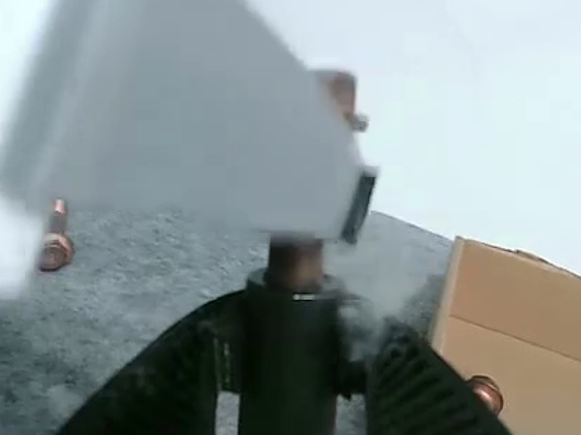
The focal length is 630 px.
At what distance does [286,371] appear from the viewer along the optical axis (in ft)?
0.369

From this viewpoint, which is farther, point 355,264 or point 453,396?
point 355,264

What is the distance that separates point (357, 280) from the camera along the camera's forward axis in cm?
37.9

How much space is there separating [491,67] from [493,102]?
0.023 m

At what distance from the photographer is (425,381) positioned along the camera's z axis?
99mm

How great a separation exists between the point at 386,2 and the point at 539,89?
11.9cm

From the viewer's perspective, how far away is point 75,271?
335 millimetres

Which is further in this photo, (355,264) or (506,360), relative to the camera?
(355,264)

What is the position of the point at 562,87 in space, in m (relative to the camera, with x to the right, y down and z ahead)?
(0.174, -0.084, 0.391)

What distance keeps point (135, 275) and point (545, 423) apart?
0.218 m

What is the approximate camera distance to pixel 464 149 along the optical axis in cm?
43.1

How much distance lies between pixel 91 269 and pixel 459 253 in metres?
0.198

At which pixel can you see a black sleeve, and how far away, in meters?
[289, 402], 0.114 meters

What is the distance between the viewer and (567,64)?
0.385 meters

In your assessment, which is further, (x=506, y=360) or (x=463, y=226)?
(x=463, y=226)

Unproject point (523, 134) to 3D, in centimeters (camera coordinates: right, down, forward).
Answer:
(15.6, -5.5, 41.0)

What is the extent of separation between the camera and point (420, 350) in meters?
0.107

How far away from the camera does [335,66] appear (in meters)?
0.453
